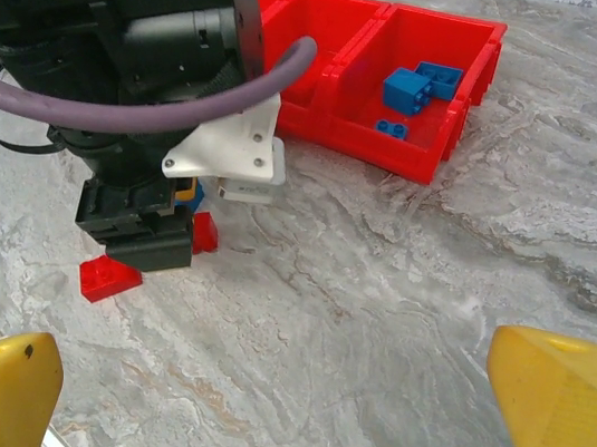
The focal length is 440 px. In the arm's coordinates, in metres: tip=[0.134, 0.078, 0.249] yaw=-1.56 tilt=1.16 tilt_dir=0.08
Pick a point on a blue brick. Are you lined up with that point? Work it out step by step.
Blue brick: at (406, 88)
Going straight down, the gripper lands: below the picture
Error right in the picture: about 0.110 m
Error up in the picture: about 0.335 m
Picture right, in the arm's axes = (cos(yaw), sin(yaw)) = (cos(-1.56), sin(-1.56)) = (0.011, -1.000)
Picture up, in the arm's axes = (-sin(yaw), cos(yaw)) = (1.000, 0.011)
Move = error right * picture right + error up * picture up = 0.110 * (0.011, -1.000) + 0.335 * (1.000, 0.011) = (0.336, -0.106) m
New position = tip + move = (0.134, 0.078) + (0.336, -0.106) = (0.470, -0.028) m
Length of the move = sqrt(0.336^2 + (-0.106)^2) = 0.352 m
Lined up (within 0.02 m)? 0.352 >= 0.02, so no
